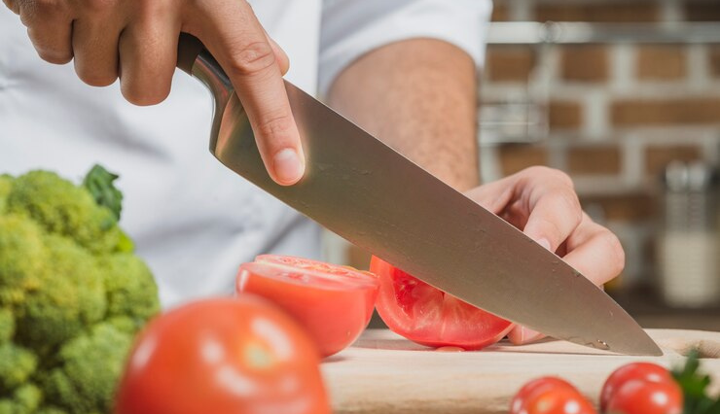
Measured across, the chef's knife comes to four centimetres.
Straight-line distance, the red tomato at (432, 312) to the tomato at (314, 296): eight centimetres.
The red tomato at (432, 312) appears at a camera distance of sixty-four centimetres.
